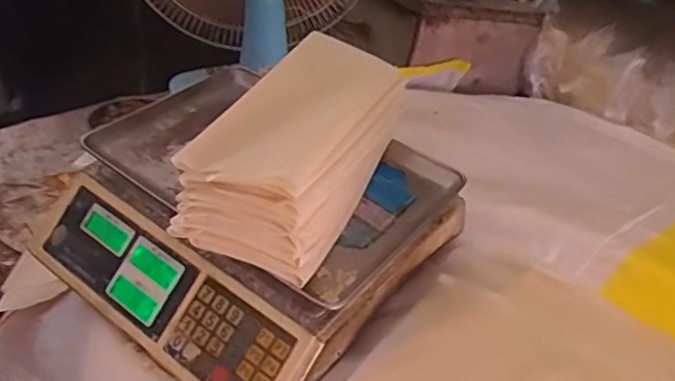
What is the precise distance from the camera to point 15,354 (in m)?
0.650

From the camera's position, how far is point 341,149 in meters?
0.527

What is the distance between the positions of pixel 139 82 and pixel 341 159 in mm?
1145

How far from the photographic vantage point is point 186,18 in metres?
0.911

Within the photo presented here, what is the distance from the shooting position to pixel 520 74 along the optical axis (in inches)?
43.02

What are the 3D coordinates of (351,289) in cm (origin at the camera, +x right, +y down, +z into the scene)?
(1.1, 8.3, 51.7)

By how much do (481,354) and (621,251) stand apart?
21.8 cm

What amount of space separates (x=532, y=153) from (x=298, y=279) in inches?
17.98

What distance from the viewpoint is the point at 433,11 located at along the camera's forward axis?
3.180 ft

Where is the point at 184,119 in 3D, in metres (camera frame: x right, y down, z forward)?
(-0.169, -0.079, 0.675)

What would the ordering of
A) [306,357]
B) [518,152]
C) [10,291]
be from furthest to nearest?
[518,152] → [10,291] → [306,357]

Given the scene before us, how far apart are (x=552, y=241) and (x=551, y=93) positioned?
465 millimetres

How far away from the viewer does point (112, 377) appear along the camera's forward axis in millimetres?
542

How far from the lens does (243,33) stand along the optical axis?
3.052ft

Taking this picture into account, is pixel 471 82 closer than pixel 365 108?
No

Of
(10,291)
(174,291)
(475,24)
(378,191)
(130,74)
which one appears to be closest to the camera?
(174,291)

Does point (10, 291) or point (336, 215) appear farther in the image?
point (10, 291)

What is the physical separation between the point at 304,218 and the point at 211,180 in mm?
81

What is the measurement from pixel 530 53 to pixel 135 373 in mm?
841

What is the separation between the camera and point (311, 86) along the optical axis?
59.6cm

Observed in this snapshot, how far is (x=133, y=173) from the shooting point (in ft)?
1.974

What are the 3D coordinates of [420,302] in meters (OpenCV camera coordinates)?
(0.080, 0.107, 0.588)

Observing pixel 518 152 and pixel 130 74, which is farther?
pixel 130 74
